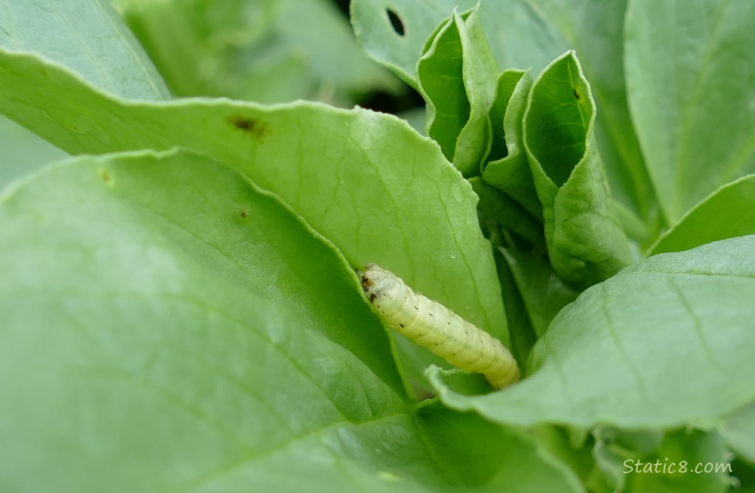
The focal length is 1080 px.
**Question:** how far past the green leaf near (572, 177) is the spot at pixel (699, 164), depth-wise
Tell me briefly.
**Answer:** By about 37 millimetres.

**Question:** Guess how far the spot at pixel (566, 220) is from the lens. Tell me briefly.
**Answer:** The spot at pixel (566, 220) sits about 117 millimetres away.

**Question:** The spot at pixel (344, 144) — depth? Tell me briefly.
**Answer:** Approximately 106 millimetres.

